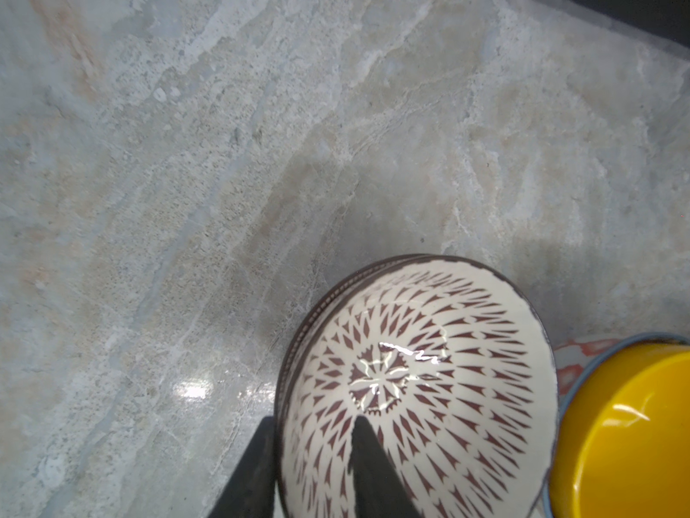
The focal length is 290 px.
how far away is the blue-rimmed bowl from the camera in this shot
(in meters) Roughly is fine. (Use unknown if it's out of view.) I'd say 0.16 m.
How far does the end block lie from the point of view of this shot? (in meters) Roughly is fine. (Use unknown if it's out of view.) unknown
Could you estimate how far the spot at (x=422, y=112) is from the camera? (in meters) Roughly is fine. It's 0.18 m away.
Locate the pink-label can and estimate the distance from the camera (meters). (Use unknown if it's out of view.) unknown
